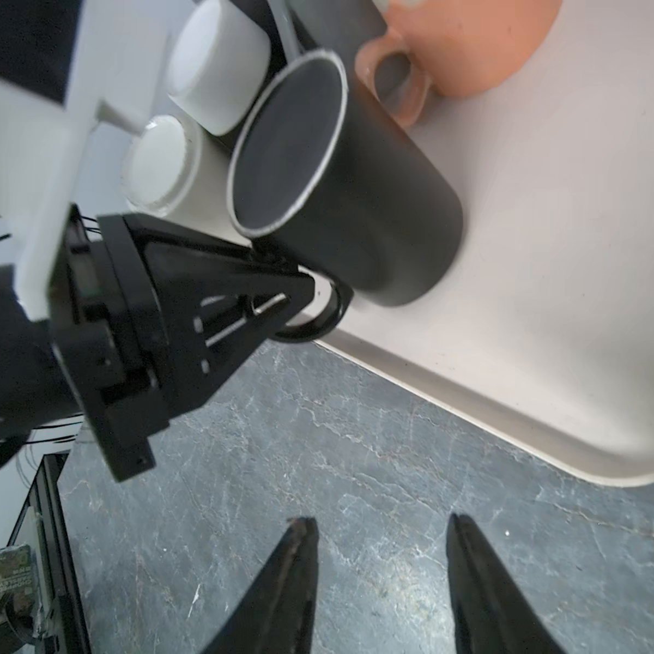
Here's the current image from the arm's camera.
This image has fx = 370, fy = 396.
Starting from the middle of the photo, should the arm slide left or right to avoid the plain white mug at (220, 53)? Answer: right
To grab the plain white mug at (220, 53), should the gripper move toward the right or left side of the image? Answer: left
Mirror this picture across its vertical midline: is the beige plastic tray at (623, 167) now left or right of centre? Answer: left
